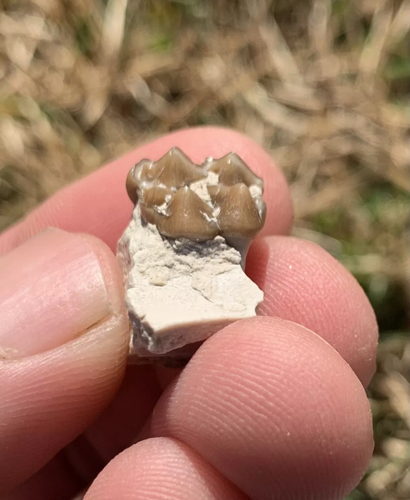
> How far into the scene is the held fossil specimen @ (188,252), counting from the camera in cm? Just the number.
9.2
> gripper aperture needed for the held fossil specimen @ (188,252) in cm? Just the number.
1.3
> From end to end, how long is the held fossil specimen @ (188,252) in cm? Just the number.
2.2
